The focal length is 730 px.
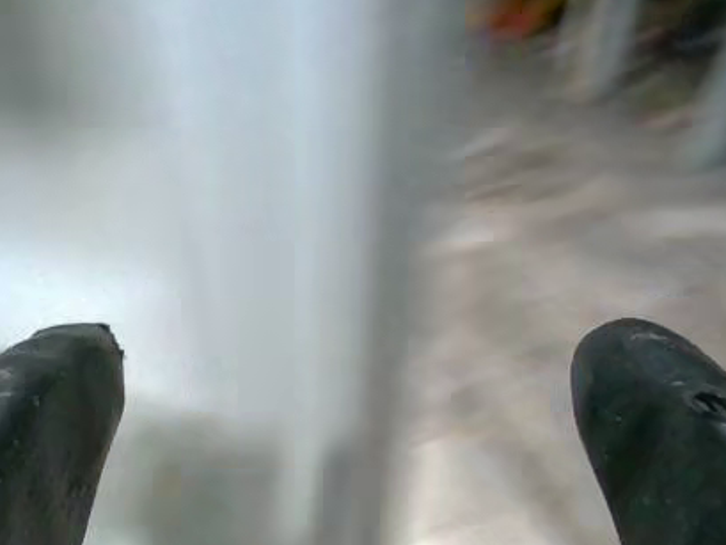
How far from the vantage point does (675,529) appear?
0.248ft

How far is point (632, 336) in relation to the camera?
9.5 cm

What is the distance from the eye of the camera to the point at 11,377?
72 millimetres

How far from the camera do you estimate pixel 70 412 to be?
79 mm

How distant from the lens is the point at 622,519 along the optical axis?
86mm

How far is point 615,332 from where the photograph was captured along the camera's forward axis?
0.325ft

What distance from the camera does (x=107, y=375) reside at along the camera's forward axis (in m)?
0.095

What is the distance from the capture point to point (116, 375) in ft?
0.329
